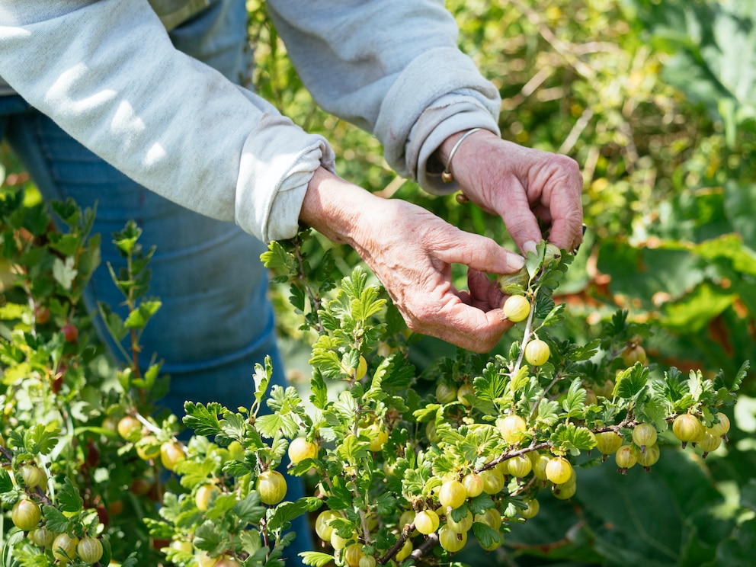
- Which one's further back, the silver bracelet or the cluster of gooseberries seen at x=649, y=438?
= silver bracelet
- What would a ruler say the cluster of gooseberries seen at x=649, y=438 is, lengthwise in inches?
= 3.8
